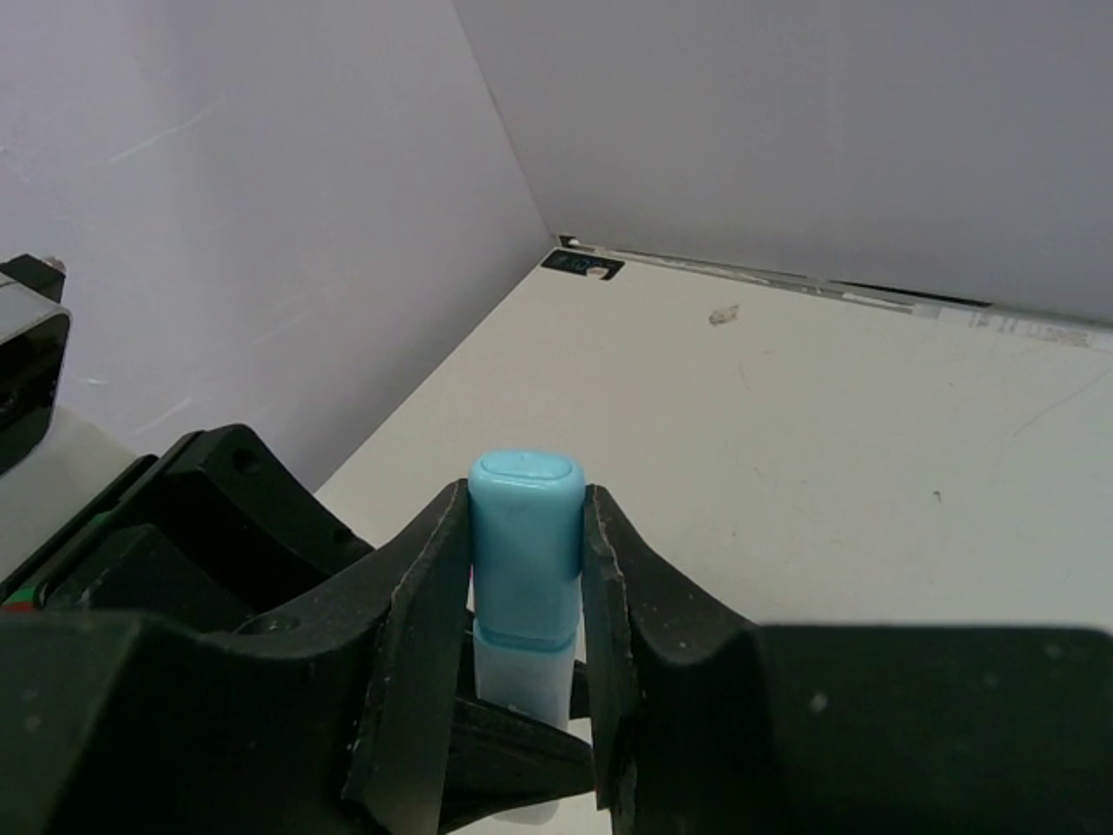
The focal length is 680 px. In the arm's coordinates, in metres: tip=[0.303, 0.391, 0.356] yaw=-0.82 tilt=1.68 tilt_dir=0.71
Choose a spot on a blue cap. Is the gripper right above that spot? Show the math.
Blue cap: pixel (527, 494)
Spot straight below the gripper: (528, 503)
Gap right in the image ≈ 0.007 m
Gap up in the image ≈ -0.012 m
Image right, in the arm's axes = (cos(yaw), sin(yaw)) = (cos(-0.82), sin(-0.82)) = (0.682, -0.731)
Image up, in the arm's axes = (-sin(yaw), cos(yaw)) = (0.731, 0.682)
Move = gap right × image right + gap up × image up = 0.007 × (0.682, -0.731) + (-0.012) × (0.731, 0.682) = (-0.004, -0.013) m
Goal = tip + move = (0.303, 0.391) + (-0.004, -0.013) = (0.299, 0.378) m
Length of the move = √((-0.004)² + (-0.013)²) = 0.014 m
Lined up (within 0.02 m)? 0.014 < 0.02, so yes
